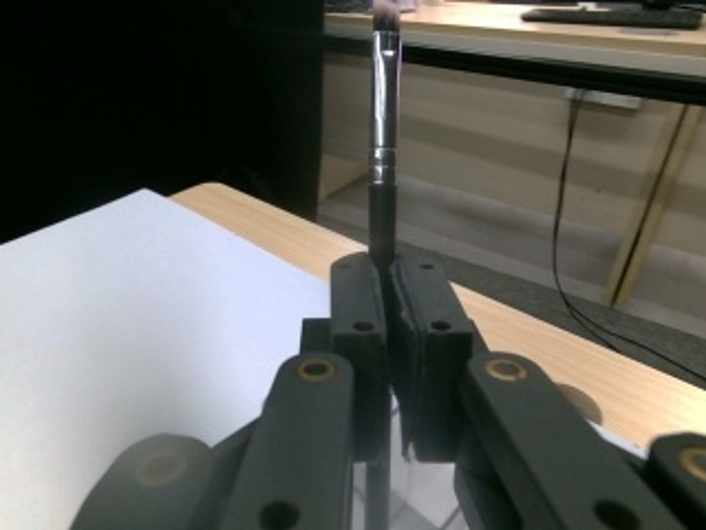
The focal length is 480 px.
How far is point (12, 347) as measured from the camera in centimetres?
37.8

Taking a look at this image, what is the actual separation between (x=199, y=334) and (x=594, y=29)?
1253 millimetres

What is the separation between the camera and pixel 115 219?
553mm

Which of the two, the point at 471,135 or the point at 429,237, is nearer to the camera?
the point at 471,135

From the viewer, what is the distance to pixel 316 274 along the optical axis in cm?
49.8

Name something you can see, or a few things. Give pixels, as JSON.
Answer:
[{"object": "brush", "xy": [382, 155]}]

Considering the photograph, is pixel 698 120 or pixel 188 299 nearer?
pixel 188 299

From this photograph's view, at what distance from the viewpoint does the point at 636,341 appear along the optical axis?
1.399m

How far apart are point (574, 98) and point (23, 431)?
4.341 feet

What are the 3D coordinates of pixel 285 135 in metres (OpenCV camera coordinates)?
(-0.183, -0.349, 1.289)

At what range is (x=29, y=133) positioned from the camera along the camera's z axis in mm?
777

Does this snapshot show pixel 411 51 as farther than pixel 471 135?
No

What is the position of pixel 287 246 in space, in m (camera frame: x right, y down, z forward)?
(-0.074, -0.021, 0.545)

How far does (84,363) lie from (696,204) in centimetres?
137.1

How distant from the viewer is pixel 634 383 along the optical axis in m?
0.377

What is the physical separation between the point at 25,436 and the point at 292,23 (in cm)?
111.7

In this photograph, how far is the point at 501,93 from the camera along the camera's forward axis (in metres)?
1.346

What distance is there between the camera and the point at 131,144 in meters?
0.929
